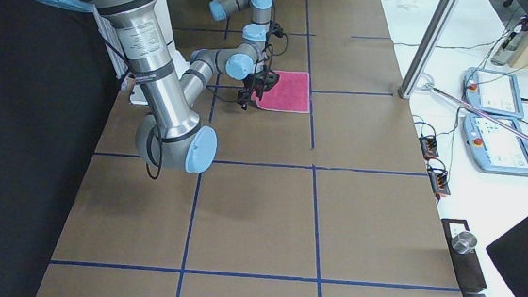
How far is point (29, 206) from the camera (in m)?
1.066
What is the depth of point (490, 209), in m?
1.254
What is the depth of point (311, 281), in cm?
100.2
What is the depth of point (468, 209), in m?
1.256
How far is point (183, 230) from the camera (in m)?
1.095
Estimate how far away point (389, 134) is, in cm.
132.5
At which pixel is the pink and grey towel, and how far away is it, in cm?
(290, 92), 144.8 cm
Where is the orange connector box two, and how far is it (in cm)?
(437, 176), 129.3 cm
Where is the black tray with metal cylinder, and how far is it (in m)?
(468, 266), 1.067 m
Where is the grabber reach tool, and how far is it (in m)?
(424, 82), 1.627 m
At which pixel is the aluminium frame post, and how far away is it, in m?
(422, 56), 1.263 m
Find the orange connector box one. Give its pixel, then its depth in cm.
(429, 145), 137.0 cm
